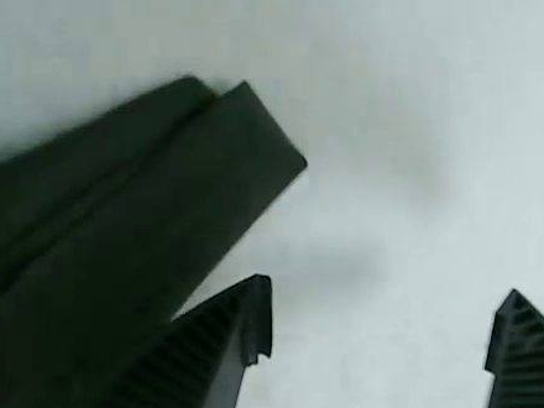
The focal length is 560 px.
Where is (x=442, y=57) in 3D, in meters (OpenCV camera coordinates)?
(0.043, -0.037, 0.141)

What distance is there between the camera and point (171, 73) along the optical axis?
14.4 cm

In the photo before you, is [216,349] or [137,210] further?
[137,210]

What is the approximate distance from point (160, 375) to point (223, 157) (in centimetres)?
6.3

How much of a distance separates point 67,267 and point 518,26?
0.13 meters

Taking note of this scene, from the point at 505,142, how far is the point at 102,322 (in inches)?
4.59

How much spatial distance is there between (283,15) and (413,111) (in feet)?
0.14

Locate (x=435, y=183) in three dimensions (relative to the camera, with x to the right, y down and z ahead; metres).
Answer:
(0.044, -0.005, 0.146)

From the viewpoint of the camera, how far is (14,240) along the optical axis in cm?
14.6

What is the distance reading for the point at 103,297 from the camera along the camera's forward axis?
0.15m

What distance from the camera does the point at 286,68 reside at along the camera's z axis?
5.63 inches

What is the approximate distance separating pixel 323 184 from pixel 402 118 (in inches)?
1.06

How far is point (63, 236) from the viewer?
14.5 cm

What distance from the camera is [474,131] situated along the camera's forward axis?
0.472 ft

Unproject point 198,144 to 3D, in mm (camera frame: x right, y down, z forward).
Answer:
(-19, -15, 143)

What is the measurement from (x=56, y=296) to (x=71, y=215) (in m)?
0.02

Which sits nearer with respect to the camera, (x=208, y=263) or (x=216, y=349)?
(x=216, y=349)

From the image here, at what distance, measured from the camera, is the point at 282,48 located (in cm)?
14.2

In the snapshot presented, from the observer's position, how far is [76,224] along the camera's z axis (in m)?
0.14

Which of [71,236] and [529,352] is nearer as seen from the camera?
[529,352]

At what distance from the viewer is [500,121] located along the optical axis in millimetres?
143
